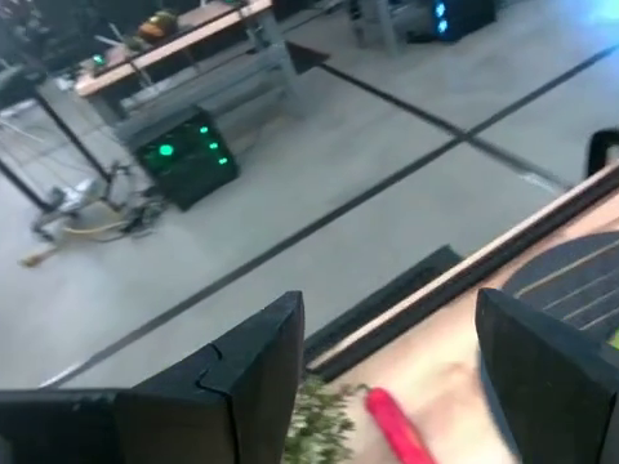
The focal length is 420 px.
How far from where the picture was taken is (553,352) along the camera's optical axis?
67 mm

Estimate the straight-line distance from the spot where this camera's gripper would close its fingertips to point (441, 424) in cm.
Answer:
40.4

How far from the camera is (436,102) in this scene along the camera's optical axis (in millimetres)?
2648

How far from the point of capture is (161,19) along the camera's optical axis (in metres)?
2.595

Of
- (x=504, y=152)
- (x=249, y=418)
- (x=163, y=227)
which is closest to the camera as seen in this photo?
(x=249, y=418)

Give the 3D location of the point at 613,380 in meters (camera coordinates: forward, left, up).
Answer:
(0.056, -0.044, -0.022)

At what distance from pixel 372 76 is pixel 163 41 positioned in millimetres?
1551

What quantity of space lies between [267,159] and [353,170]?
0.740 meters

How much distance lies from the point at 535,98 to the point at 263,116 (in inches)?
78.63

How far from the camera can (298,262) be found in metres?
2.015

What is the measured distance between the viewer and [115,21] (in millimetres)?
2828

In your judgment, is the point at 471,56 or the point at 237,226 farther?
the point at 471,56

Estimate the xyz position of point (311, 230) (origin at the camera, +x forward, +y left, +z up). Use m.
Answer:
(2.170, -0.015, 0.010)

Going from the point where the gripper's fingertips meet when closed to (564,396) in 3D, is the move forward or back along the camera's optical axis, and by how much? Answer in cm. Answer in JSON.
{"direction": "back", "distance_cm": 4.4}

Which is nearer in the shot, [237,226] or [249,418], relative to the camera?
[249,418]

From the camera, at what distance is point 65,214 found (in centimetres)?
319.6

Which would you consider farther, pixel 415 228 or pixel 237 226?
pixel 237 226

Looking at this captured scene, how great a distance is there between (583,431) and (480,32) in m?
3.766

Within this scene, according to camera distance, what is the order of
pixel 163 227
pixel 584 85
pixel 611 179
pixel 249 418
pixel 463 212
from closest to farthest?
pixel 249 418 < pixel 611 179 < pixel 463 212 < pixel 584 85 < pixel 163 227

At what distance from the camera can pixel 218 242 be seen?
2398 millimetres

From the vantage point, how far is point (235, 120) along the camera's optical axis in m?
3.227

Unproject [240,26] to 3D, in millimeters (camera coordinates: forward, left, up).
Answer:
(2685, 428, 1295)

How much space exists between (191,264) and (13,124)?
2.011 metres

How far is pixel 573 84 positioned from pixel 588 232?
2.223m

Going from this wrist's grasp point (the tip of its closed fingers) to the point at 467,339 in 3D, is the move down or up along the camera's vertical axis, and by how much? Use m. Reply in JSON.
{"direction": "down", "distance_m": 0.114}

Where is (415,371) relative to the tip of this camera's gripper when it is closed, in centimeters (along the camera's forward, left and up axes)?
(39.0, -10.9, -15.1)

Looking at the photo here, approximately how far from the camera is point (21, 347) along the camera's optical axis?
7.822ft
